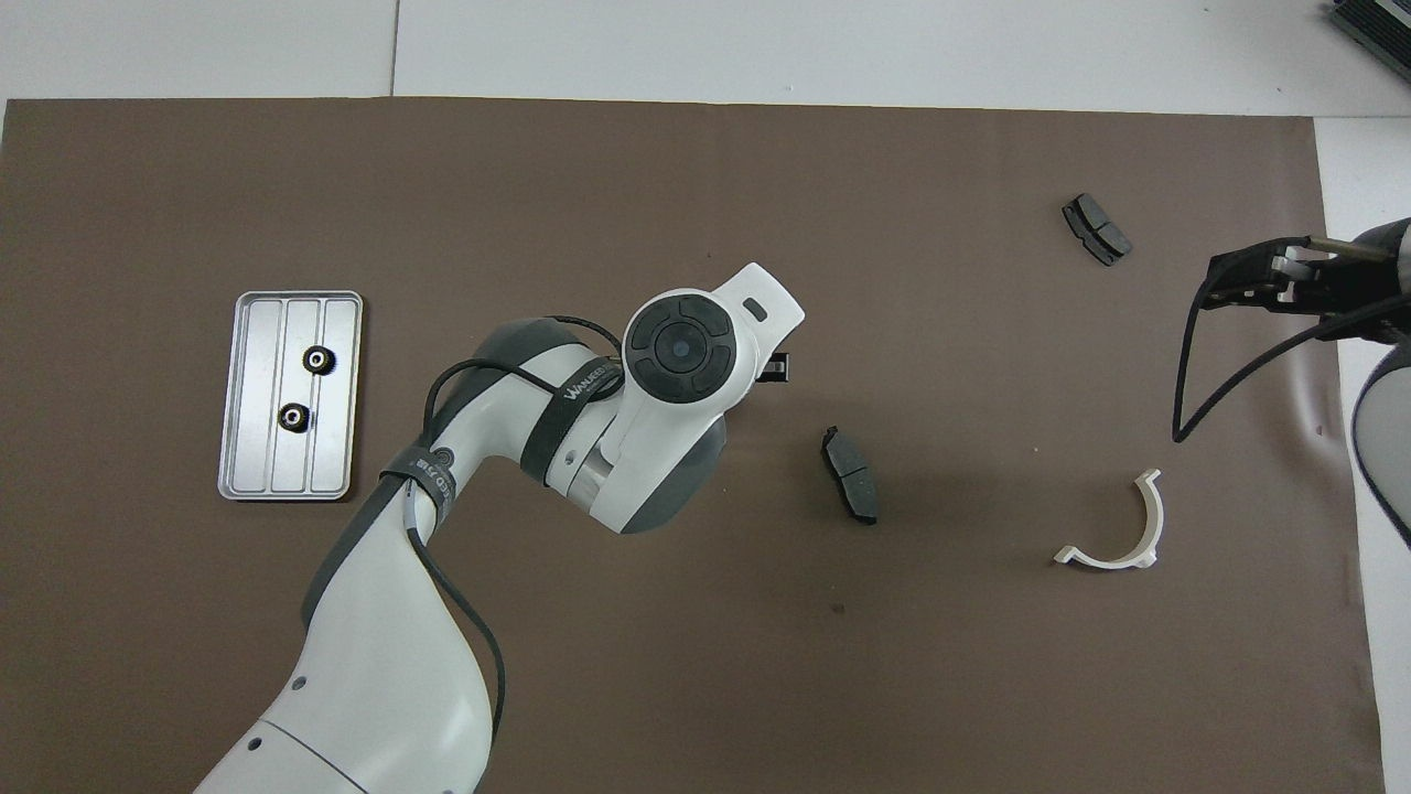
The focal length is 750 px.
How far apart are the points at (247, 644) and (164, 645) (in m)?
0.090
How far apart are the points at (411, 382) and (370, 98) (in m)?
0.359
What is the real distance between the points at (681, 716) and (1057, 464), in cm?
51.3
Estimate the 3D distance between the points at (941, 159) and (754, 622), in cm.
59.8
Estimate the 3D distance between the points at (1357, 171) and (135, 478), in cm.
149.3
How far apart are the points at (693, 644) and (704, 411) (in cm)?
45.1
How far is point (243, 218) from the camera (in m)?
0.901
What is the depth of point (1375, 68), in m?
0.942
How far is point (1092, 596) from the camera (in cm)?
85.5
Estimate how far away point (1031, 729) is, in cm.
83.2
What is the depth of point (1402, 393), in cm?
31.8
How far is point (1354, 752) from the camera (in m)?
0.828
